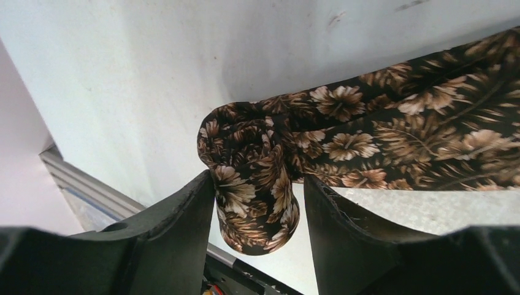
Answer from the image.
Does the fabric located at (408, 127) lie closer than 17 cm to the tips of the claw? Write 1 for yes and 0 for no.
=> 1
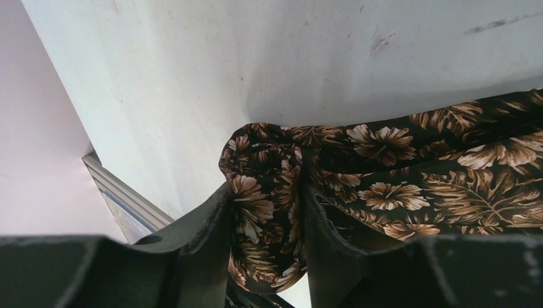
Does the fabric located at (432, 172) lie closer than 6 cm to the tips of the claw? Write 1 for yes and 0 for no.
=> 0
